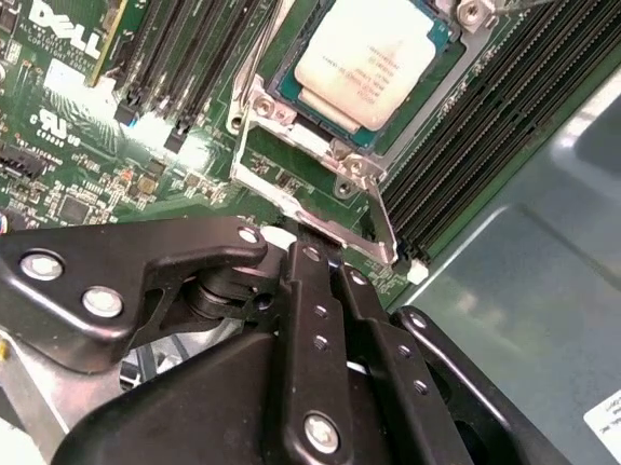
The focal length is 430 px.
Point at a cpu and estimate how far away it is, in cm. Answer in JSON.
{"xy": [373, 59], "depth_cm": 16.0}
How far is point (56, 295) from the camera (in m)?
0.07
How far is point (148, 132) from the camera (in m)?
0.16
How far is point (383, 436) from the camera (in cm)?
7.8
